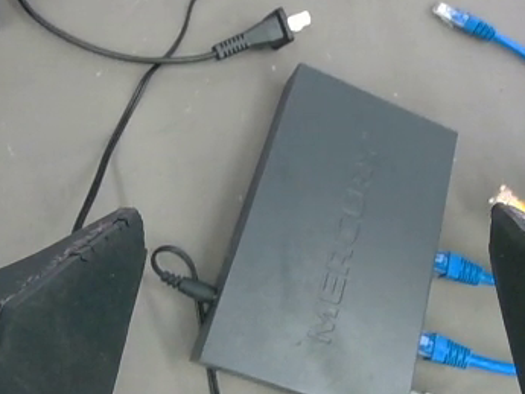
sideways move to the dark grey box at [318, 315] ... right 0.1in
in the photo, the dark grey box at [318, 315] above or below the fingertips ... below
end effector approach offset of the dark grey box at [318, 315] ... 1.4in
